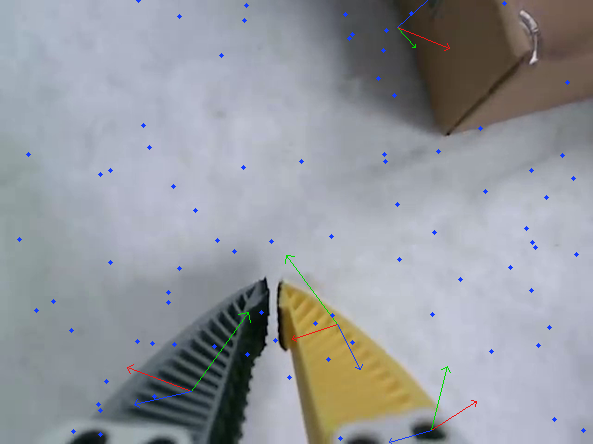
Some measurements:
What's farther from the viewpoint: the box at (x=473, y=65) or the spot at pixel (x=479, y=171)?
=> spot at pixel (x=479, y=171)
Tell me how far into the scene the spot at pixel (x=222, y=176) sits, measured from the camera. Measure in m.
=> 0.166
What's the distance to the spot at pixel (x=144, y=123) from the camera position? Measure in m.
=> 0.171
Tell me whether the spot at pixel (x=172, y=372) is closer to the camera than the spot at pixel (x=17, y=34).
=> Yes
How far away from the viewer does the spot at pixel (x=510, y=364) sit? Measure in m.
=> 0.154
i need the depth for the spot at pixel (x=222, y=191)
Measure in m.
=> 0.165
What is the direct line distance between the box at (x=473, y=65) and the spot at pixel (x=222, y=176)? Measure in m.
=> 0.097
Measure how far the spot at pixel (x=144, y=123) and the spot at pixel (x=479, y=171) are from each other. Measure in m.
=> 0.136
